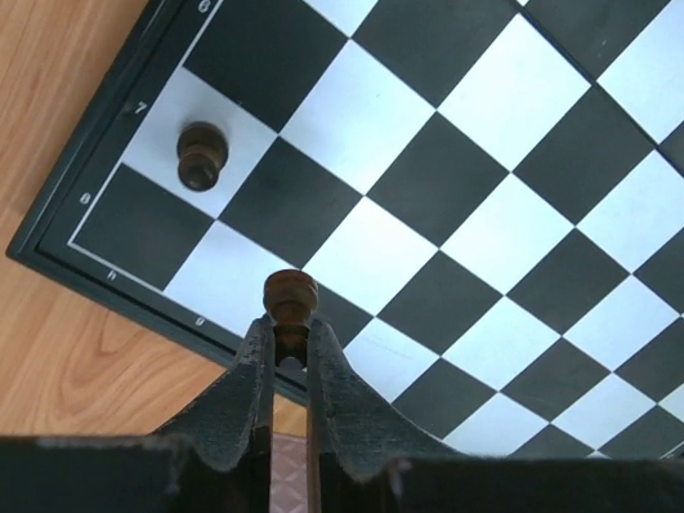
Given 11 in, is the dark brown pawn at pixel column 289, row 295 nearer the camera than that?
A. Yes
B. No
A
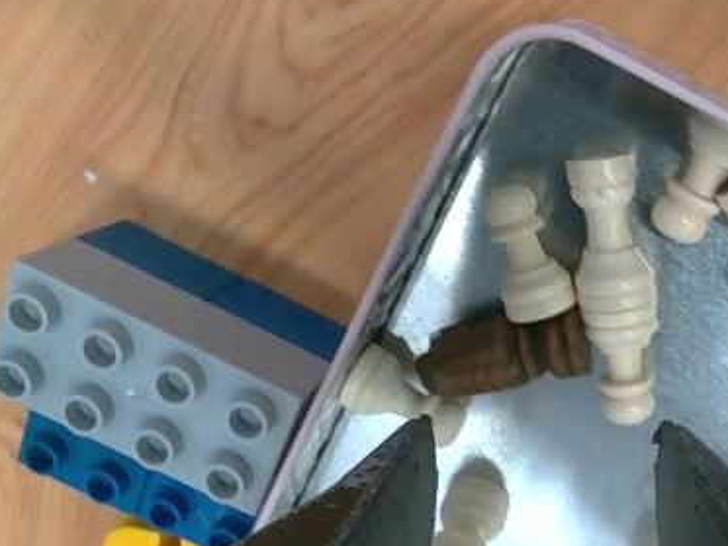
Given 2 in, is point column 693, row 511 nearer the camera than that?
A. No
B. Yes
A
